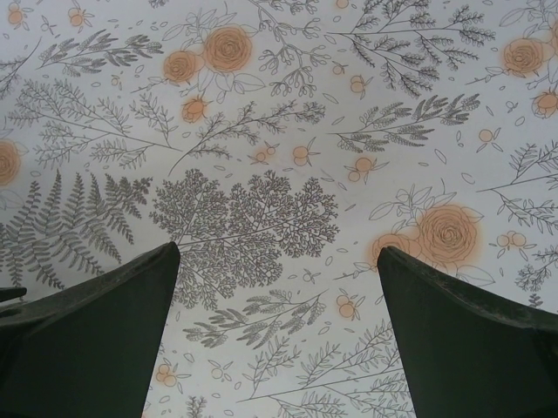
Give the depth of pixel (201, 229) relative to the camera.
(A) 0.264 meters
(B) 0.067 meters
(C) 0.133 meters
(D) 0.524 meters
A

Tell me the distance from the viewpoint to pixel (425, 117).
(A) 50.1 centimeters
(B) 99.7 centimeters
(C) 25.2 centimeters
C

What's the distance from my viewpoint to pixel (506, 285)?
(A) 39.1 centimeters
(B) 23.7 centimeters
B

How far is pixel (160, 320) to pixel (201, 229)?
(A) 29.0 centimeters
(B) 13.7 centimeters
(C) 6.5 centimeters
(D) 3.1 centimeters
B

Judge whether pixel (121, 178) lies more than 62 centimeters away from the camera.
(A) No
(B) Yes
A

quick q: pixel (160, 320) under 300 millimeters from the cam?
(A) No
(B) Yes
B

